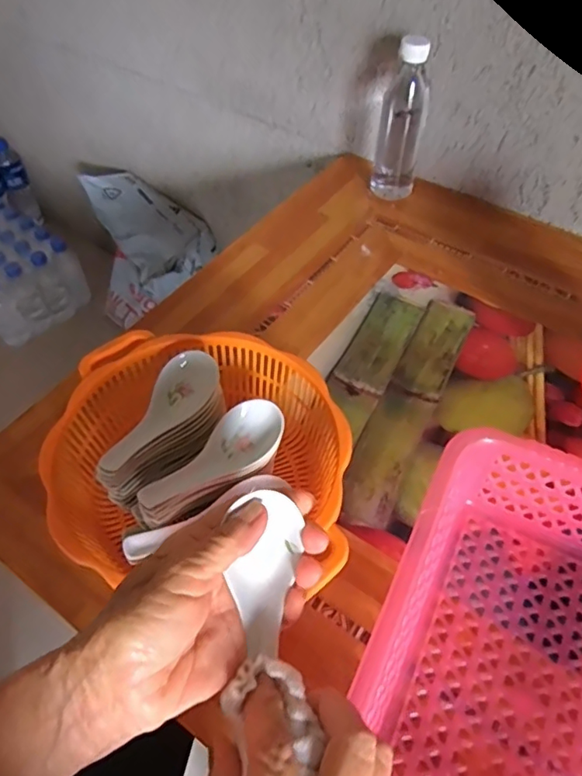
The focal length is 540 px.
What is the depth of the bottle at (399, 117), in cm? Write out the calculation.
Edge pixels: (416, 35), (389, 199)
True size across the view: about 20.7 cm
Apparent size = sqrt((416 - 389)^2 + (199 - 35)^2) = 166 px
Depth = focal length * true size / apparent size = 540 * 20.7 / 166 = 67.3 cm
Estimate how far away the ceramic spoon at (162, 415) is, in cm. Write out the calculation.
Edge pixels: (206, 353), (97, 473)
True size across the view: about 12.2 cm
Apparent size = sqrt((206 - 97)^2 + (473 - 353)^2) = 162 px
Depth = focal length * true size / apparent size = 540 * 12.2 / 162 = 40.7 cm
